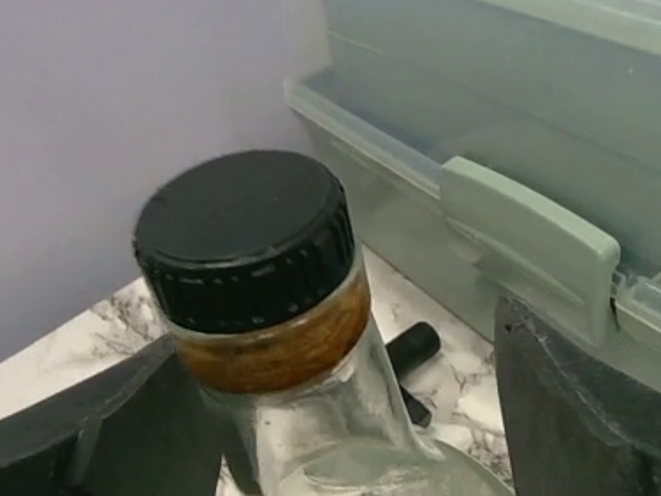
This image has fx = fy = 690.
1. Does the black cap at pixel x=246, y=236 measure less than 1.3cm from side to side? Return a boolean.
False
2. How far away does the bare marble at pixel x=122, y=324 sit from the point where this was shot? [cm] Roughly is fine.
The distance from the camera to the bare marble at pixel x=122, y=324 is 45cm.
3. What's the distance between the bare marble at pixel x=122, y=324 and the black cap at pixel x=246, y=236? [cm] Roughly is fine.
The Euclidean distance from the bare marble at pixel x=122, y=324 to the black cap at pixel x=246, y=236 measures 40cm.
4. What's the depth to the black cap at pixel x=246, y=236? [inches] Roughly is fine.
In camera coordinates, the black cap at pixel x=246, y=236 has a depth of 3in.
